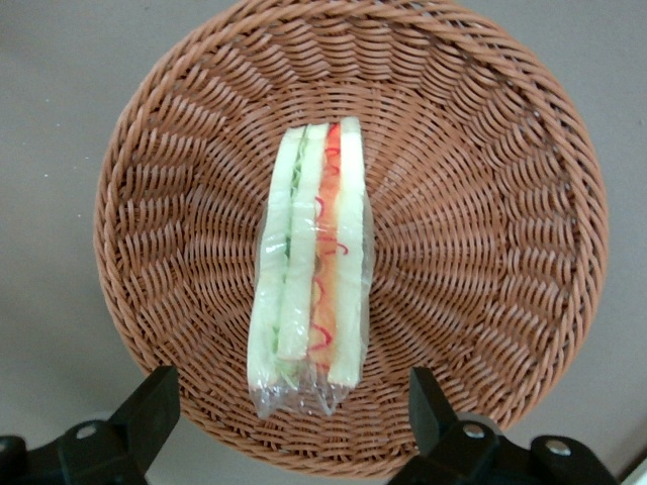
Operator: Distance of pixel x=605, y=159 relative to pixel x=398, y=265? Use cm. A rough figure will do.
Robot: ~15 cm
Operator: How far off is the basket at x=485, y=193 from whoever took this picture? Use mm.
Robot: ~248 mm
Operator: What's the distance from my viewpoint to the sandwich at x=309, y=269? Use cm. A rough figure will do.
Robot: ~18 cm
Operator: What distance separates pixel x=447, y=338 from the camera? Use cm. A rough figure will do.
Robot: ~27 cm
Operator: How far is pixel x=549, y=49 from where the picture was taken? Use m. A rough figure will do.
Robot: ~0.24 m
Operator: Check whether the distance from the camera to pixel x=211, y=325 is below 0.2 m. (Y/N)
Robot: N
